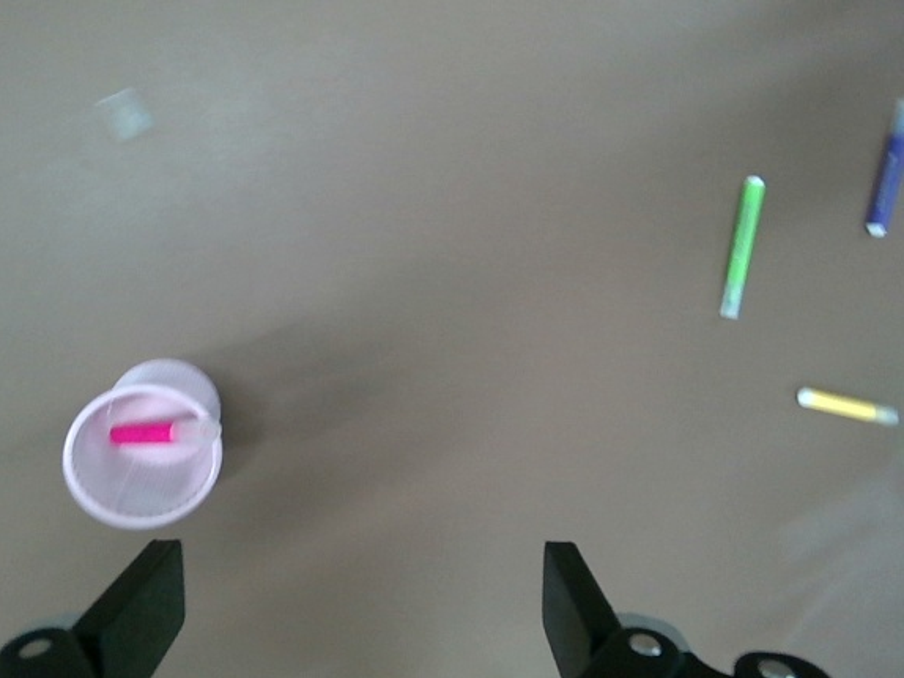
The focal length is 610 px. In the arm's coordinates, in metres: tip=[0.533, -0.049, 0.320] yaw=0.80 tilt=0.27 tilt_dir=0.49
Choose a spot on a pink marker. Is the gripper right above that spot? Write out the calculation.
Pink marker: at (181, 429)
Going straight down, the gripper lands at: (285, 335)
Gap right in the picture ~ -0.080 m
Gap up in the picture ~ -0.061 m
Picture right, in the arm's axes = (cos(yaw), sin(yaw)) = (cos(0.80), sin(0.80)) = (0.697, 0.717)
Picture up, in the arm's axes = (-sin(yaw), cos(yaw)) = (-0.717, 0.697)
Move = gap right * picture right + gap up * picture up = -0.080 * (0.697, 0.717) + (-0.061) * (-0.717, 0.697) = (-0.012, -0.100) m
Target = tip + move = (0.533, -0.049) + (-0.012, -0.100) = (0.521, -0.149) m
Length of the move = sqrt((-0.012)**2 + (-0.100)**2) = 0.101 m
Lined up (within 0.02 m)? 0.101 >= 0.02, so no
